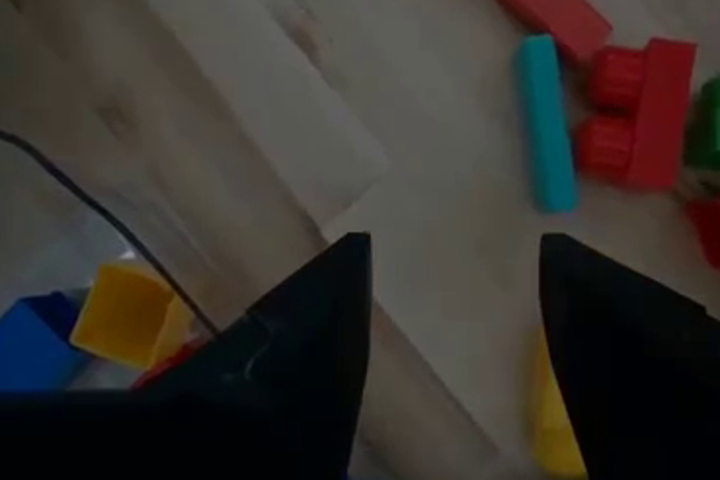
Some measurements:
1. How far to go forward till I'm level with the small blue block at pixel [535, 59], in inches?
6.9 in.
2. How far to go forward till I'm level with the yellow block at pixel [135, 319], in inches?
3.9 in.
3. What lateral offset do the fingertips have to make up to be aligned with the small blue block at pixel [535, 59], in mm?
Best guess: 48 mm to the right.
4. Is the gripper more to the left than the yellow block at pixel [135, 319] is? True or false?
false
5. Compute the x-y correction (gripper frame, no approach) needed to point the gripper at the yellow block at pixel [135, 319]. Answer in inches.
Move 4.2 in to the left and 3.3 in down.
